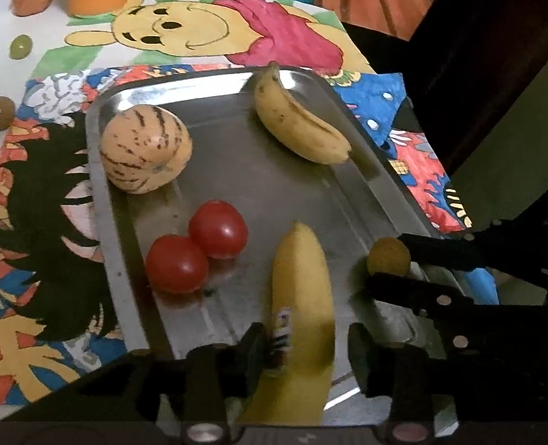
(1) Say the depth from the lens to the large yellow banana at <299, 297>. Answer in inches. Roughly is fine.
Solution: Estimated at 6 in.
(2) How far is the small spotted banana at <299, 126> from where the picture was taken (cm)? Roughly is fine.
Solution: About 24 cm.
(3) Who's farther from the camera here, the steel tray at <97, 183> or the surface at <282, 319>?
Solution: The steel tray at <97, 183>.
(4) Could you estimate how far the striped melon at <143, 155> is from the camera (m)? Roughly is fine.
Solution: It's roughly 0.18 m from the lens.
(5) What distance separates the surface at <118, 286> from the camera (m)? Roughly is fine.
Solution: It's roughly 0.16 m from the lens.
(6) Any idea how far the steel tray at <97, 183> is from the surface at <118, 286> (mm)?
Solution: That's roughly 70 mm.
